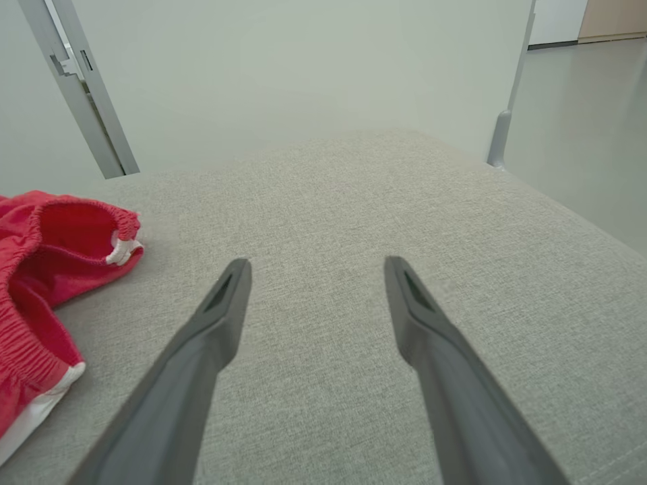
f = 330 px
1. What's the camera depth reading for the spot at (265,407) in m?
0.185 meters
2. Report the depth value at the spot at (538,112). In m, please.
2.273 meters
3. Camera distance of the spot at (34,407) in m?
0.163 meters
4. How far is the spot at (573,272) from me, looking through this camera in m?
0.263 meters
5. I want to know how far the spot at (410,215) is from the camera. In m, please.
0.318 meters
